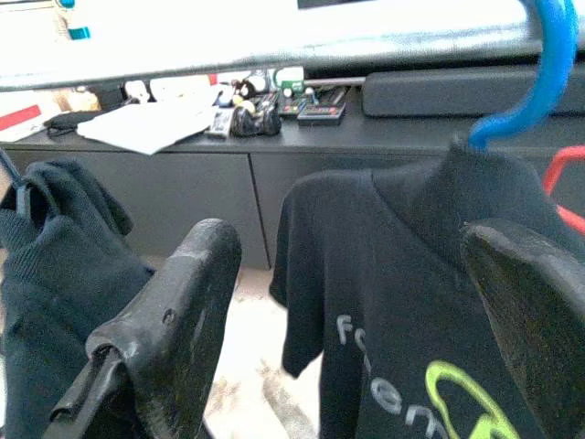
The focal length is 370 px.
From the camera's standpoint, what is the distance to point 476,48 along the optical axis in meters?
0.13

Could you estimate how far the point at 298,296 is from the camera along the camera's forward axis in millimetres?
405

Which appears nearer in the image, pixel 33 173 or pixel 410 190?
pixel 410 190

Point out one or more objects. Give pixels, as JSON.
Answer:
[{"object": "black shirt", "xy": [430, 301]}]

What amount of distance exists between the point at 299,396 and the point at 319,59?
2.972 feet

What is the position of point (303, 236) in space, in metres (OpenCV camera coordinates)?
(0.011, 0.020, 0.346)

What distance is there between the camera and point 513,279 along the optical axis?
3.08 inches

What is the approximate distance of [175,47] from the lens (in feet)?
0.55

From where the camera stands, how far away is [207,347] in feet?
0.24

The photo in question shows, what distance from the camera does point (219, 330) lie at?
82 millimetres

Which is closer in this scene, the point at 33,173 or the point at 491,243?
the point at 491,243

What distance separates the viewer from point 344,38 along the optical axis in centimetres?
14.7

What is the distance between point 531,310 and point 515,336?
0.01m

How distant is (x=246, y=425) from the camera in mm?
862

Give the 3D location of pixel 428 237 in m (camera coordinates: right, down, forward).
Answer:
(0.068, 0.011, 0.185)

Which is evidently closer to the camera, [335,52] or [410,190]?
[335,52]

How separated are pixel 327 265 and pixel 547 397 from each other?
25.4 cm

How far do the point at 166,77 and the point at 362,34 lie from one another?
0.321 feet
